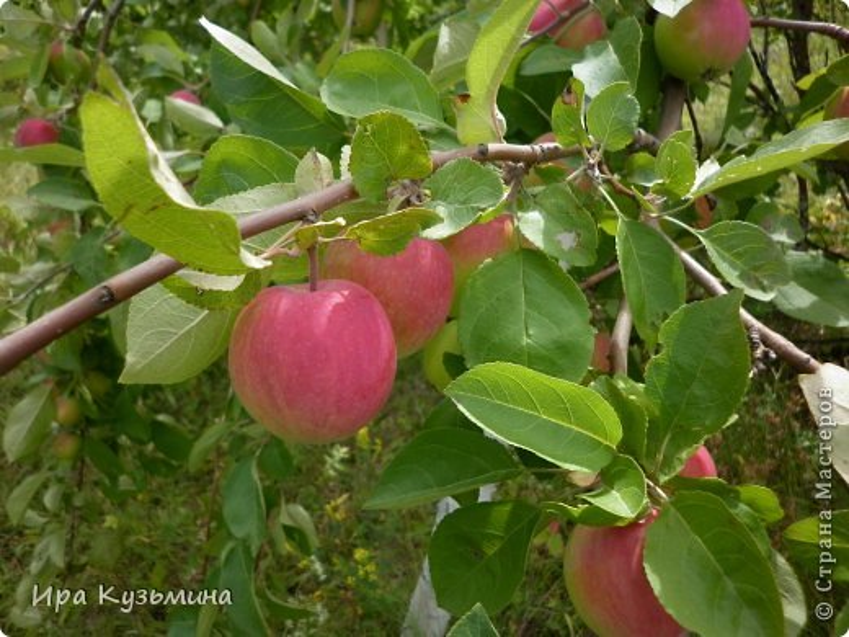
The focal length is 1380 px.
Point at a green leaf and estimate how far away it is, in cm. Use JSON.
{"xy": [696, 379], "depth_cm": 53.0}
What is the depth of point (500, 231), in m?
0.599
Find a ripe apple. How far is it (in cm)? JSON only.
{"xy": [312, 360], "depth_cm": 49.8}
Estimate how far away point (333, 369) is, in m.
0.500
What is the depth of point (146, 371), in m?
0.504
